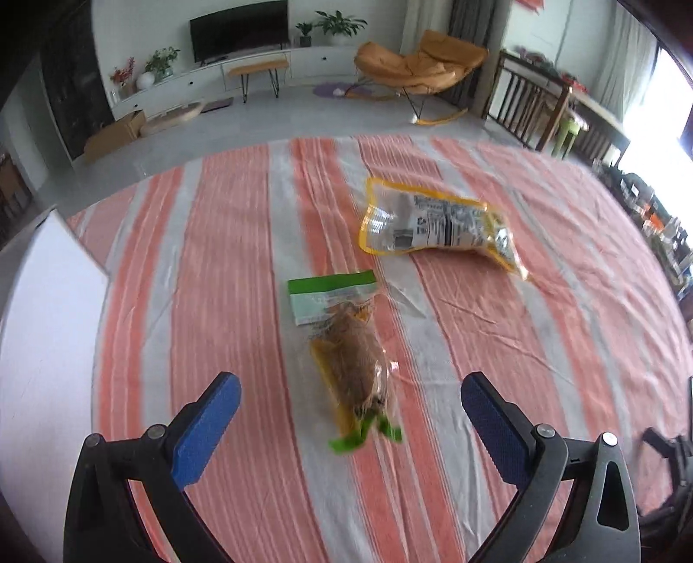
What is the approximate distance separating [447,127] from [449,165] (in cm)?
164.3

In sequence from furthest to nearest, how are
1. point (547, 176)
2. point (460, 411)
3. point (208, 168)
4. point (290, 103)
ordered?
point (290, 103) > point (547, 176) > point (208, 168) > point (460, 411)

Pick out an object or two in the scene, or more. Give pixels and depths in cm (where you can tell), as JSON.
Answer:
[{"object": "yellow-edged snack bag", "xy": [438, 225], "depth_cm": 19.6}, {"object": "white box wall", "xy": [48, 312]}, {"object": "brown snack packet", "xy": [353, 366], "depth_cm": 14.7}, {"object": "striped table", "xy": [217, 260], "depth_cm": 20.0}]

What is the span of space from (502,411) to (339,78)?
8.399ft

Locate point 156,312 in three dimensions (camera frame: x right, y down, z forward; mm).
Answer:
(-155, 11, 174)

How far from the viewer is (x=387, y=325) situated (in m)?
0.177

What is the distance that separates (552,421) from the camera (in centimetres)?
14.3

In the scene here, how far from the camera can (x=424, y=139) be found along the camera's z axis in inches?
12.56

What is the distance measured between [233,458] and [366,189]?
0.818 ft

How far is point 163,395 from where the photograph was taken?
144 millimetres

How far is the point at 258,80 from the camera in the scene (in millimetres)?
1584

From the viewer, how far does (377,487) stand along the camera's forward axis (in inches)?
4.99

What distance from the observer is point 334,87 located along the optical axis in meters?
1.707

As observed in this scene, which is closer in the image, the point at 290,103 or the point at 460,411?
the point at 460,411

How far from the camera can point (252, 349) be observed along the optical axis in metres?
0.166

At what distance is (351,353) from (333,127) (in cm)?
161.2

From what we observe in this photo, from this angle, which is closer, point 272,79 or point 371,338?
point 371,338

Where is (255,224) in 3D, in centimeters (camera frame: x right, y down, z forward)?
(-8.3, -6.6, 22.1)
